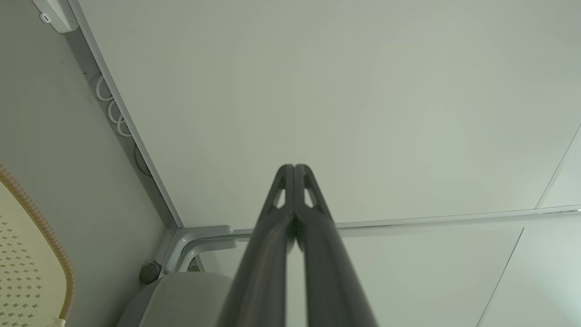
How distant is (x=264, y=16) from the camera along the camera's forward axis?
1.734 feet

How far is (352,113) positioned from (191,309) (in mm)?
588

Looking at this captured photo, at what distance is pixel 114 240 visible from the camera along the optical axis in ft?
2.31

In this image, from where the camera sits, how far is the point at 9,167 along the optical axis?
0.46 m

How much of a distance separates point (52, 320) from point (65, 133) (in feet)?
1.26

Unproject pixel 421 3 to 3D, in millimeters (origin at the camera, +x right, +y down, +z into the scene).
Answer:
(257, -317, 503)

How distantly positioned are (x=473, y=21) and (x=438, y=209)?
544 mm

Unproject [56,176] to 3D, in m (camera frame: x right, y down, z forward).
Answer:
(-0.479, 0.028, 0.553)

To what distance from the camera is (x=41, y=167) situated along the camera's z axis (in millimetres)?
521

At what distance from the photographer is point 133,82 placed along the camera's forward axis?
62.1 cm

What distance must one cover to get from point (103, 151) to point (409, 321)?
138.9cm

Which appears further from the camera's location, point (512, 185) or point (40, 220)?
point (512, 185)

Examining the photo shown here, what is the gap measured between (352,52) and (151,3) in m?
0.42

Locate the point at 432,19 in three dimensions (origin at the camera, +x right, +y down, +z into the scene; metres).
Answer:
(0.289, -0.293, 0.519)

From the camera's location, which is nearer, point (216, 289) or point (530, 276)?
point (216, 289)

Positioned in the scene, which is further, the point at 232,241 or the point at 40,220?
the point at 232,241

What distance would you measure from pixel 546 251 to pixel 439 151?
2.024ft

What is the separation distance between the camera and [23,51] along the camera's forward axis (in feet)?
1.61

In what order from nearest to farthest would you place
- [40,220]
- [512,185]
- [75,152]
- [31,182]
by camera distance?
[40,220], [31,182], [75,152], [512,185]

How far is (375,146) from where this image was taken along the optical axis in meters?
0.70

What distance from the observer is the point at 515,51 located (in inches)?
21.46

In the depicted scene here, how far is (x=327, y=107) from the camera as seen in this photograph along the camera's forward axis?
0.64 meters

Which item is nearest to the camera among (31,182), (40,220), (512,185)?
(40,220)
